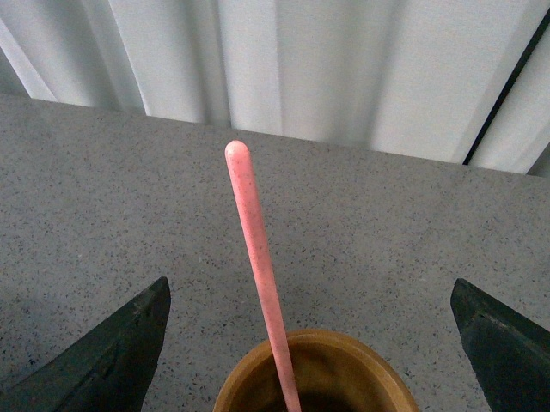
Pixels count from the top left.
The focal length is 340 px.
Need to know if point [43, 390] is further from the camera than point [379, 168].
=> No
Need depth of point [307, 189] from the camera. I need it in centimeters. Round it.
=> Roughly 39 cm
Let me know the depth of point [150, 224]. I need it in centimeters. Round it.
=> Roughly 36 cm
